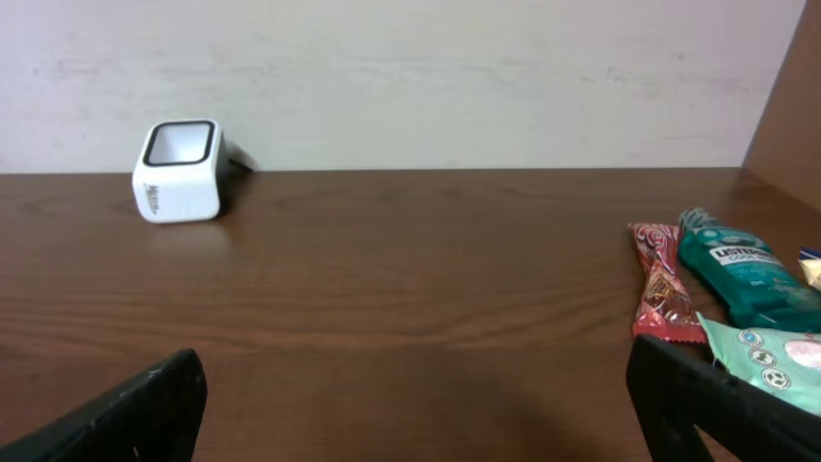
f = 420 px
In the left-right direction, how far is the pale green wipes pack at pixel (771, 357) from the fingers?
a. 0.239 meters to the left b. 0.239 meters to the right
b

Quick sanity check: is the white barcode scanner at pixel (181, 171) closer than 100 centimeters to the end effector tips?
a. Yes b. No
a

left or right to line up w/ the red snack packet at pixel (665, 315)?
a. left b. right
b

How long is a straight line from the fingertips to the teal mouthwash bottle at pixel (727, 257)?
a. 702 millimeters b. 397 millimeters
b

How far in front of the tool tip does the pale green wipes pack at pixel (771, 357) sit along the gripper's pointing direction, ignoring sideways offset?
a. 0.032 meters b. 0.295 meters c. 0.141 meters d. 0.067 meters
c

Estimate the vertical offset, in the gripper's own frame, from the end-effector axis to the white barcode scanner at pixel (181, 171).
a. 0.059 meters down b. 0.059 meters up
a

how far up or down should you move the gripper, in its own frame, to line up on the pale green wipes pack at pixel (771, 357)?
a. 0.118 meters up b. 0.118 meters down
b

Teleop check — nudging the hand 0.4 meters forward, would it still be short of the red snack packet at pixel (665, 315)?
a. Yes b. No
b

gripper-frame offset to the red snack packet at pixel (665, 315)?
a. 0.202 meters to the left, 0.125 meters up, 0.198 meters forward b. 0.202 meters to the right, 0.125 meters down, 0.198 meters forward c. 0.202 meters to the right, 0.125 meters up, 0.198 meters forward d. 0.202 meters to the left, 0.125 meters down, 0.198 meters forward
b

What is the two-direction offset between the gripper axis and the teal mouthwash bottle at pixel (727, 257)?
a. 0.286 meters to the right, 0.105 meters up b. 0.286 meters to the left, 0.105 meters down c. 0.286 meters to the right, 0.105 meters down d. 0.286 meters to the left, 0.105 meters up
c

